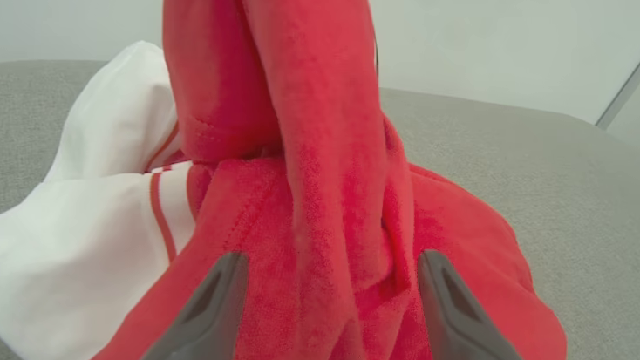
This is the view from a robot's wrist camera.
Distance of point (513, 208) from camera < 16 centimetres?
No

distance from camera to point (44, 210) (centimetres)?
14.9 centimetres.

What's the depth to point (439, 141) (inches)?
Roughly 16.8 inches.

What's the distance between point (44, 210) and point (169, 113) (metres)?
Roughly 0.063 metres in a straight line.

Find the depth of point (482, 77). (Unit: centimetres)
I'd say 67.4 centimetres.

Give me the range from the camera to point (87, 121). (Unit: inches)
It's about 7.5 inches away.

